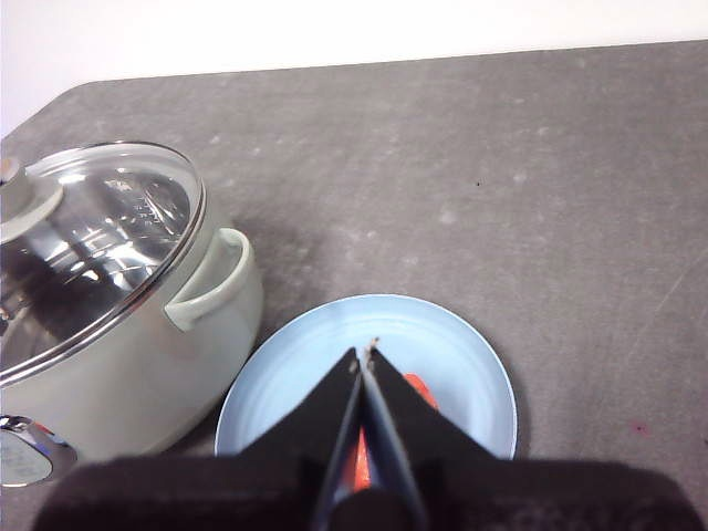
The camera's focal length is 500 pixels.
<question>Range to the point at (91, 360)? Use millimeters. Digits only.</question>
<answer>278</answer>
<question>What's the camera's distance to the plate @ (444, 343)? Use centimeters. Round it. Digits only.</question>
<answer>37</answer>
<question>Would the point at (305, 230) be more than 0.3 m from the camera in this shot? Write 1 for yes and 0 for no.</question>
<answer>1</answer>
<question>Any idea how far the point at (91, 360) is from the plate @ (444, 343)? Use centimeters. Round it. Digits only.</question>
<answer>23</answer>
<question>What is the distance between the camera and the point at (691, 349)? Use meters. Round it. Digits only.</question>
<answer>0.34</answer>
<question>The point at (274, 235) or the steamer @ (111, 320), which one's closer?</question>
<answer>steamer @ (111, 320)</answer>
